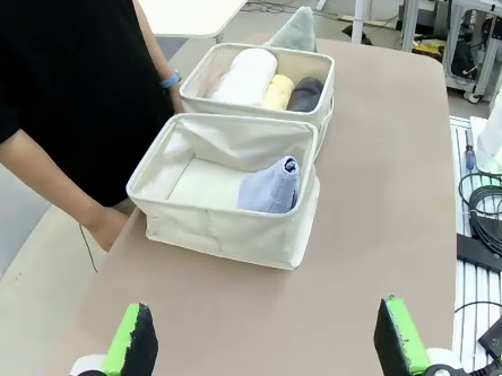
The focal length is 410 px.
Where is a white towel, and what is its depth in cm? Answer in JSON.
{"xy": [242, 86], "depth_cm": 78.3}
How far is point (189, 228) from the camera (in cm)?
64.5
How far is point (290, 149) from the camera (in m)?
0.749
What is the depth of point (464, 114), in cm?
240.3
